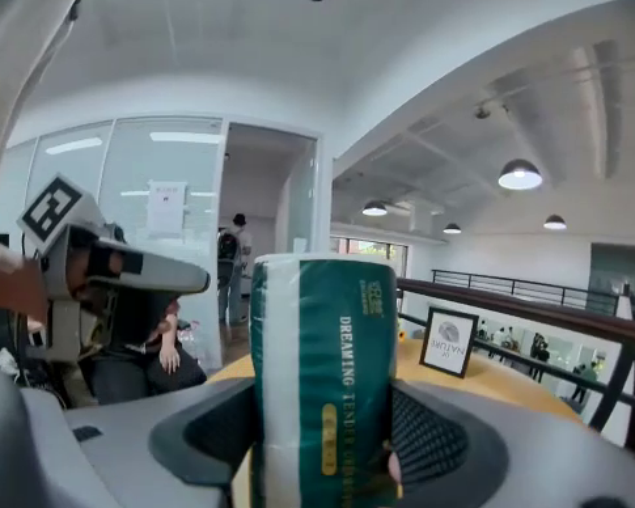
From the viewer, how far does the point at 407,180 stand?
12.475 feet

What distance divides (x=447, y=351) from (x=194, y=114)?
7.414ft

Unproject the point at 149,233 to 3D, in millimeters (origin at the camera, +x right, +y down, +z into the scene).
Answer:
(-1362, -203, 1342)

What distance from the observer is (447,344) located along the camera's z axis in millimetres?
475

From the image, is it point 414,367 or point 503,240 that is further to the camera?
point 503,240

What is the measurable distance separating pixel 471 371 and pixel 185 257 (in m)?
1.926

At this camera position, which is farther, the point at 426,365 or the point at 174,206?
the point at 174,206

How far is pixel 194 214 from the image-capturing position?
1.453 m

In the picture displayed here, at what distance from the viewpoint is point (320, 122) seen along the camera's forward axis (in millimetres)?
1716

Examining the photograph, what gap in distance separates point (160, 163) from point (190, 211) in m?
0.507

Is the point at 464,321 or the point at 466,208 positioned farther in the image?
the point at 466,208

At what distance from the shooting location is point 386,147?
62.85 inches

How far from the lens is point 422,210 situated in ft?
13.822

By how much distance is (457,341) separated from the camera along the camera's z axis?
45.5cm

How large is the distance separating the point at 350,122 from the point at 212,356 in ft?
8.221

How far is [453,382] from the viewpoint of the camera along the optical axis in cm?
43.4

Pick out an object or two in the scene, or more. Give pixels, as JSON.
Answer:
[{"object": "green-and-white tissue packet", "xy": [325, 402]}]

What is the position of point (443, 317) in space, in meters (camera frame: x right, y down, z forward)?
(0.375, 0.180, 0.504)
